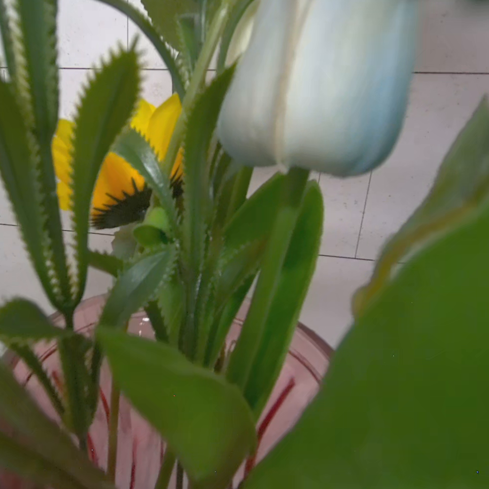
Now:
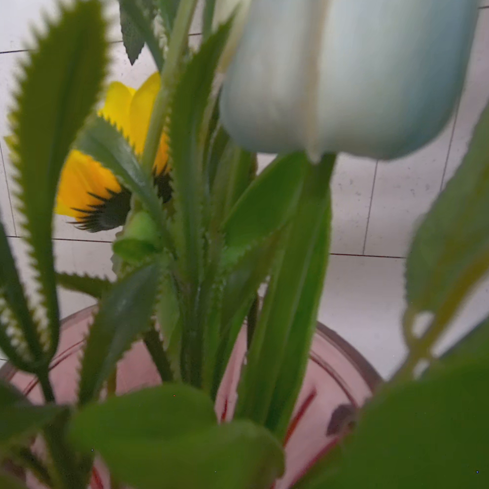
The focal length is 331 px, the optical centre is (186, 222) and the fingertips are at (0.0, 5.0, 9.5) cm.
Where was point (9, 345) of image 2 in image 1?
[48, 284]
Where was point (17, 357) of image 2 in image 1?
[51, 295]
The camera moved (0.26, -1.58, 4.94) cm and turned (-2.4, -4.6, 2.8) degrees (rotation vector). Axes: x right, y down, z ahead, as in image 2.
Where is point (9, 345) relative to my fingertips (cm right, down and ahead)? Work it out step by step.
Match in image 1: (48, 284)
Lens distortion: small
Corrected for the turn = (48, 284) rotated by (2.4, 4.6, -2.8) degrees = (82, 274)
Parallax in x = 82 - 9 = 73 px
Pixels from centre = 82 - 186 = -104 px
Depth = (focal length · move right - pixels from centre · move ahead) / parallax = (331 · 0.26 - (-104) · 4.94) / 73 = (86.06 - (-513.76)) / 73 = 599.82 / 73 = 8.2 cm
Right of the camera ≈ -4.4 cm
Down from the camera ≈ 2.9 cm
Offset = (right, down, depth) - fingertips = (-4.4, 2.9, 8.2) - (0.0, 5.0, 9.5) = (-4.4, -2.1, -1.3) cm
Is that point where the fingertips would close? no
